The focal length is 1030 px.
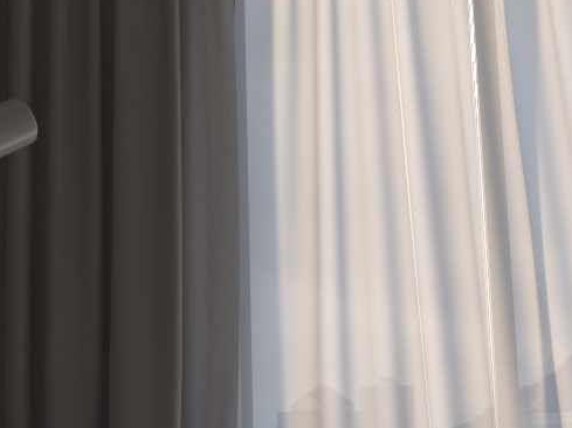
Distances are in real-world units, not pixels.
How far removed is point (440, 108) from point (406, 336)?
2.27ft

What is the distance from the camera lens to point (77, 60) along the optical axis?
3.02 m

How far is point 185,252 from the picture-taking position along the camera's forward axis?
2.97 m

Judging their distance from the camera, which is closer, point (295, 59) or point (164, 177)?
point (164, 177)

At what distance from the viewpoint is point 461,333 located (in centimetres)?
298

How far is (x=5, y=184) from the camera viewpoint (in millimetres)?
2951

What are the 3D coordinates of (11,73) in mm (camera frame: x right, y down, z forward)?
(-784, -403, 2943)

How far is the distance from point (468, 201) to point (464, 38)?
54 centimetres

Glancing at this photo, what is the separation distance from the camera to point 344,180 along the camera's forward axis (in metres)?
3.05

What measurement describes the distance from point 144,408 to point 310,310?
556 mm

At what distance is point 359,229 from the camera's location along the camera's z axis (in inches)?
119

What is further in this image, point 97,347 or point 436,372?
point 436,372

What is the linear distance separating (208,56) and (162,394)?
3.24 feet

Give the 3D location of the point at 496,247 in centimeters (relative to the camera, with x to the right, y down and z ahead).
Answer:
(64, 10, 311)

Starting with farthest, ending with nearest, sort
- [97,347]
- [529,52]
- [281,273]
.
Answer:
[529,52] → [281,273] → [97,347]

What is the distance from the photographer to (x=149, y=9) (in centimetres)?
304

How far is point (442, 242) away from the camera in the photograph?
305cm

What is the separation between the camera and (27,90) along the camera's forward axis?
2934 millimetres

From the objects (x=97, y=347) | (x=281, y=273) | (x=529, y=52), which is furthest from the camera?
(x=529, y=52)

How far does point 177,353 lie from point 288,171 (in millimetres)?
647

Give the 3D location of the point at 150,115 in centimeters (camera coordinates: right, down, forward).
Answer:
(-39, -28, 296)

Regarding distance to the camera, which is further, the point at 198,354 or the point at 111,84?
the point at 111,84

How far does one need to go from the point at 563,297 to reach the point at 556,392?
11.2 inches
